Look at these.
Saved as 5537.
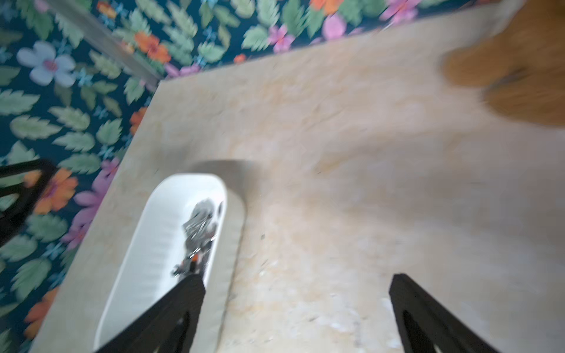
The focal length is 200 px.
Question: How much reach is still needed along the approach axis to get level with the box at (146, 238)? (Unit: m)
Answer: about 0.179 metres

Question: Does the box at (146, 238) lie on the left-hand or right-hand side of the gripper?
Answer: left

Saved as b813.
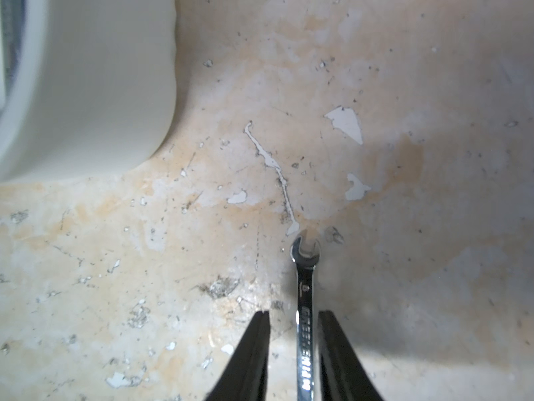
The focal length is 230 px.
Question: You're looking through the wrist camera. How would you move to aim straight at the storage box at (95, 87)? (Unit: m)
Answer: left 0.053 metres; up 0.086 metres

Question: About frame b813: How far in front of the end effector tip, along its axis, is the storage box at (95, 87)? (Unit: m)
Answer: about 0.008 metres

